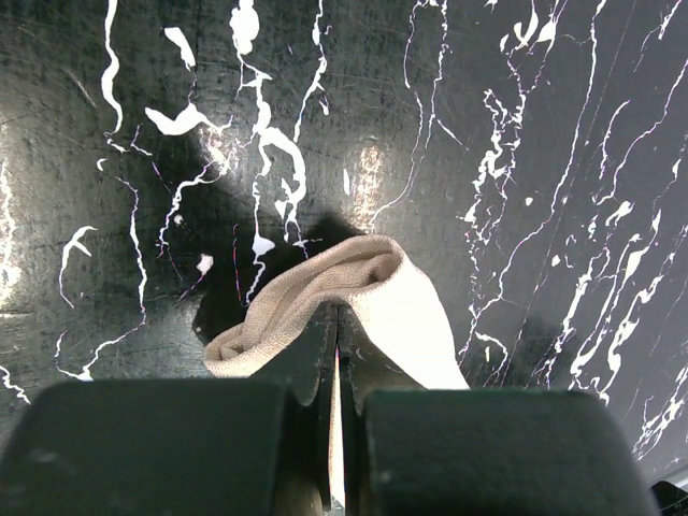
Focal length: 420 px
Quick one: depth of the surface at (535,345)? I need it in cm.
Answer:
About 25.8 cm from the camera.
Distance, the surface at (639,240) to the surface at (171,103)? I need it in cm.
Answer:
Roughly 28.0 cm in a straight line.
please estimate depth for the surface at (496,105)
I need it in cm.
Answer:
17.7 cm or so.
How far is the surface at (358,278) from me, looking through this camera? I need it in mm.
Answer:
Somewhere near 157 mm.
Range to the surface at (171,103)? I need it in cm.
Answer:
Roughly 12.4 cm from the viewpoint.
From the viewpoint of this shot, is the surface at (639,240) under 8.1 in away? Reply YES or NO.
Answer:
NO
